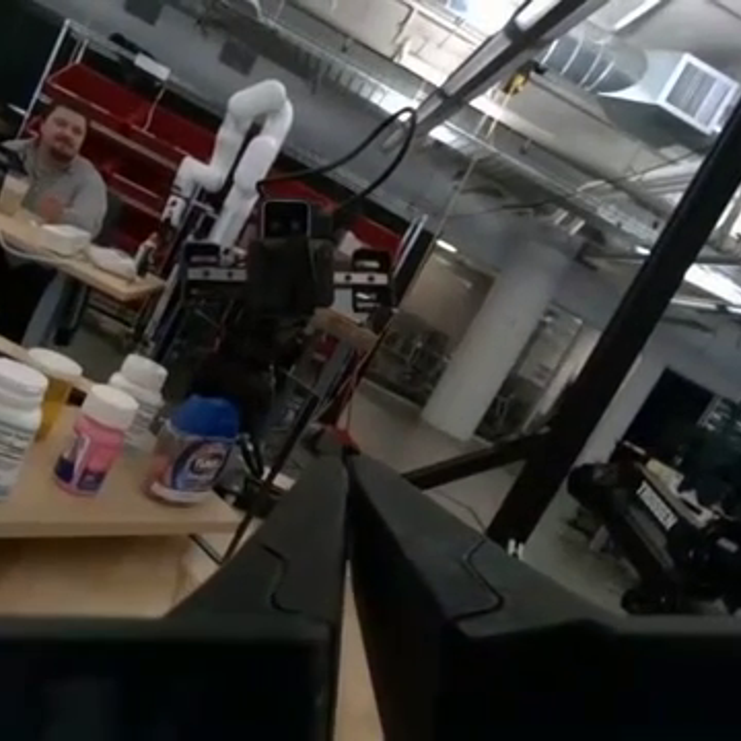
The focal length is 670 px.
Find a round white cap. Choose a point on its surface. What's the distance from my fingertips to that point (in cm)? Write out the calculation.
Where the fingertips would meet: at (354, 493), depth: about 11.0 cm
Round white cap: at (112, 408), depth: about 48.9 cm
Ahead = object depth - fingertip depth = 48.9 - 11.0 = 37.9 cm
Right of the fingertips: about -14.2 cm
Down from the fingertips: about 0.4 cm
Distance = sqrt(ahead^2 + right^2 + down^2) = sqrt(37.9^2 + (-14.2)^2 + 0.4^2) = 40.5 cm
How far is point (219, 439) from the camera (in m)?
0.562
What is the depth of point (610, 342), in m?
0.723
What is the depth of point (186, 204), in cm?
247.0
